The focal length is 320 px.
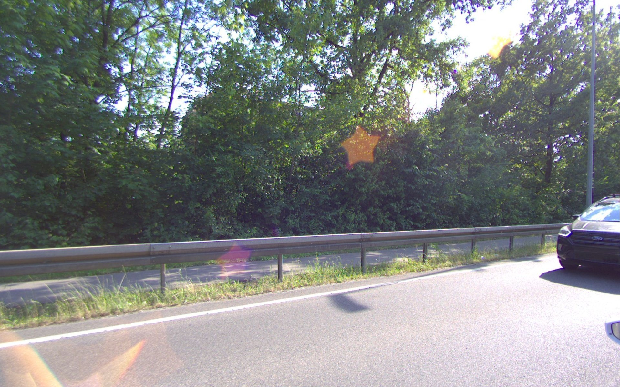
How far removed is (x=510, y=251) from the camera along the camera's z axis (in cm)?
940

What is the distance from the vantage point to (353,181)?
36.4 feet

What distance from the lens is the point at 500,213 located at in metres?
14.7

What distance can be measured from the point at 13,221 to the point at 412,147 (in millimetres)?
11946

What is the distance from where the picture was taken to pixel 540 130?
2075 cm

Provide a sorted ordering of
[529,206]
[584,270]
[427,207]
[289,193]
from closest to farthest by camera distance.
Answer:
1. [584,270]
2. [289,193]
3. [427,207]
4. [529,206]

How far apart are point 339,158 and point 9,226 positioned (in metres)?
9.01

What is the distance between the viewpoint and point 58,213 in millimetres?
7179

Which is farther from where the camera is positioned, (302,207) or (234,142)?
(302,207)

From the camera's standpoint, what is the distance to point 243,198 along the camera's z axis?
9.00 meters

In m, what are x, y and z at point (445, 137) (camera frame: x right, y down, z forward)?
(5.69, -2.41, 13.59)

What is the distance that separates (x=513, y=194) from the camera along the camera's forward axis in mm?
16446

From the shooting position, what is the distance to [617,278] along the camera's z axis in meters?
6.16

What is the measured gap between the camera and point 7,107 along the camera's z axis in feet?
27.0

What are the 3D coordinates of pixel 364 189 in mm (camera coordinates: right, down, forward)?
(1875, -210, 11432)

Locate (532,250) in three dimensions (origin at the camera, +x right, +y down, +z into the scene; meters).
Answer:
(6.71, 1.60, 9.70)

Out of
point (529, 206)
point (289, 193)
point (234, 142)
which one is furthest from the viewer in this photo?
point (529, 206)

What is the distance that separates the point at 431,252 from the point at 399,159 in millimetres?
4121

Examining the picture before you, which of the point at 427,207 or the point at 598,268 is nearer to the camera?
the point at 598,268

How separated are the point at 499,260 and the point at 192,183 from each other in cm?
782

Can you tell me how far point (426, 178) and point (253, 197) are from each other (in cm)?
667

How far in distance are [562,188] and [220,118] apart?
2124 centimetres

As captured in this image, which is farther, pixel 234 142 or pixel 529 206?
pixel 529 206
